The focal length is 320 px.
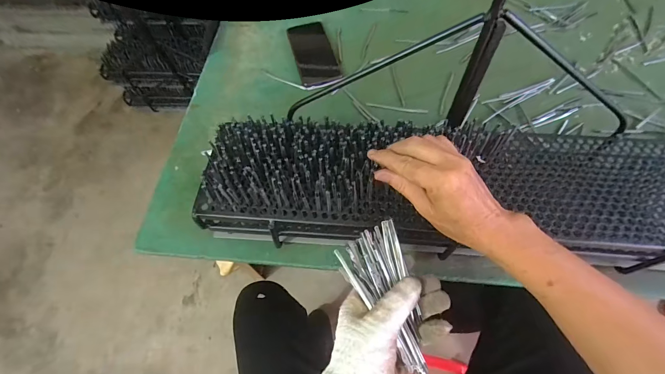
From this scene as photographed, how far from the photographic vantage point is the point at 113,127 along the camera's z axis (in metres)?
1.355

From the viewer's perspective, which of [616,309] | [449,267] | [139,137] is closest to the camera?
[616,309]

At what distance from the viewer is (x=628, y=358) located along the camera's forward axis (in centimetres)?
24.1

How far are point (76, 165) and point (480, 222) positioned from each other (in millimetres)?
1539

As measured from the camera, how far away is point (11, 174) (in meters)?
1.293

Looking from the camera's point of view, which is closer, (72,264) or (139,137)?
(72,264)

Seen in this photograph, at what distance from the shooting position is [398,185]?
1.024ft

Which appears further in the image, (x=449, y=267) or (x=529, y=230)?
(x=449, y=267)

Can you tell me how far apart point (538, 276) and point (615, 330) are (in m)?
0.061

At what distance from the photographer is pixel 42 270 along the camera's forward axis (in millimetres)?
1092

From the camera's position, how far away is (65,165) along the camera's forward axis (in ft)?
4.228

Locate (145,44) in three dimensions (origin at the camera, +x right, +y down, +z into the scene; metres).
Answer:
(-0.649, -0.494, 1.106)

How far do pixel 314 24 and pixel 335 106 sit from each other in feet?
0.711

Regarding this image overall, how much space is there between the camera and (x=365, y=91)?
0.565 metres

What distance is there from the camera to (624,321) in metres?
0.246

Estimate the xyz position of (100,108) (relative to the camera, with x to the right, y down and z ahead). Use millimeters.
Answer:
(-1023, -344, 1405)

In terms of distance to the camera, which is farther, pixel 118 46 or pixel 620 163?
pixel 118 46

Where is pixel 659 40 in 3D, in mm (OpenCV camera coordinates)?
(607, -272, 592)

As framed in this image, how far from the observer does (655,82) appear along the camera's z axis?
55.8 centimetres

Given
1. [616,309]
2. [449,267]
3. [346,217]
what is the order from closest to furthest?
[616,309] < [346,217] < [449,267]

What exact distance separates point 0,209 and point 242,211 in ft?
4.692

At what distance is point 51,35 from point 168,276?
145.7 centimetres

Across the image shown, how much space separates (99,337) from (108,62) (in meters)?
0.955
